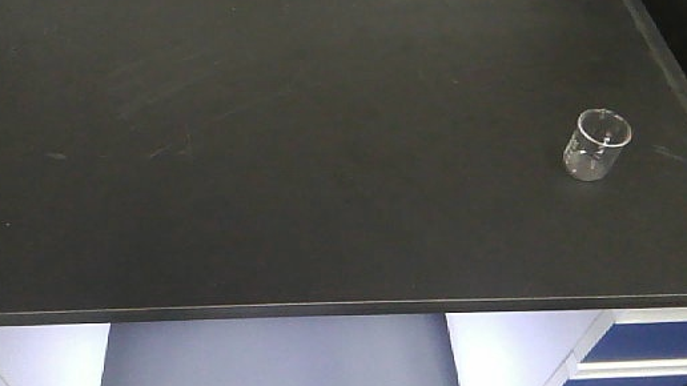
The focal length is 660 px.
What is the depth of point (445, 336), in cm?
135.1
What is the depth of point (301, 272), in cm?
58.6
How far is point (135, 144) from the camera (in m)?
0.674
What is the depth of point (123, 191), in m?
0.640
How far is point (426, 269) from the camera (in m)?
0.586
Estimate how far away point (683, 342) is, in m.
0.714
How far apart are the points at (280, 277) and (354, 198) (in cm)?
11.2
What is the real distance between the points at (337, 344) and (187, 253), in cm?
83.4
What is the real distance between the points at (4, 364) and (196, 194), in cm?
34.8
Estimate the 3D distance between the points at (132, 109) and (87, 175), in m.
0.094
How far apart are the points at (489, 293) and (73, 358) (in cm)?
71.5
